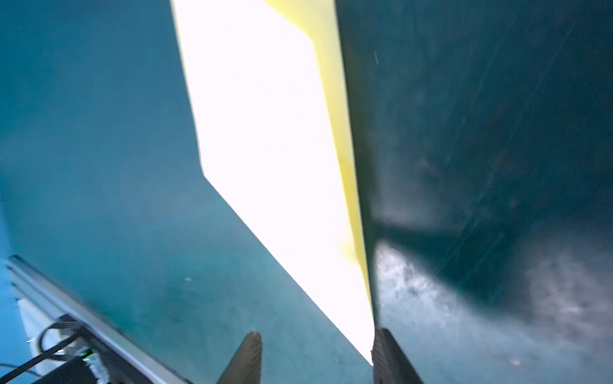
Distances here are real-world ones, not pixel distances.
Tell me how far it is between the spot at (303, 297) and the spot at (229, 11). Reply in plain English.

The spot at (303, 297) and the spot at (229, 11) sit about 0.146 metres from each other.

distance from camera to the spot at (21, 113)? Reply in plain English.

From the viewpoint of this photo, the spot at (21, 113) is 0.321 metres away.

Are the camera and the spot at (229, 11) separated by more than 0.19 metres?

No.

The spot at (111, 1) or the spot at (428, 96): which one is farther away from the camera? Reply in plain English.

Of the spot at (111, 1) and the spot at (428, 96), the camera is farther from the spot at (111, 1).

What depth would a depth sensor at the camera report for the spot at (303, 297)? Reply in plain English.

The range from the camera to the spot at (303, 297) is 0.157 metres.

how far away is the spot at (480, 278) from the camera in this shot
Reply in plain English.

The spot at (480, 278) has a depth from the camera of 0.108 metres.

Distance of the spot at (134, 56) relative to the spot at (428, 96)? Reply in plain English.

Between the spot at (428, 96) and the spot at (134, 56), the distance is 0.195 metres.

